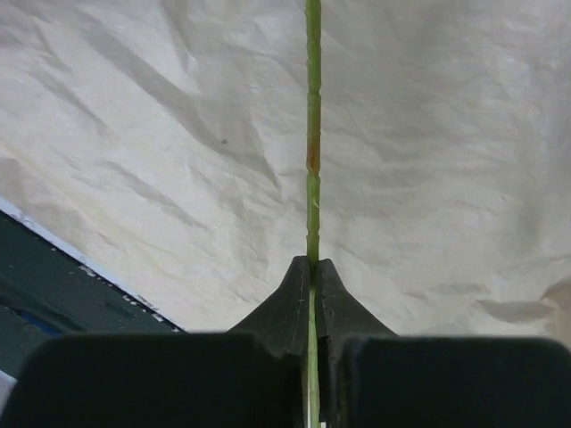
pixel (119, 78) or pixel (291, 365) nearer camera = pixel (291, 365)
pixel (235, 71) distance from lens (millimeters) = 171
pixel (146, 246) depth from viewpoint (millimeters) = 207
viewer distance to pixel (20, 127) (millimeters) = 192
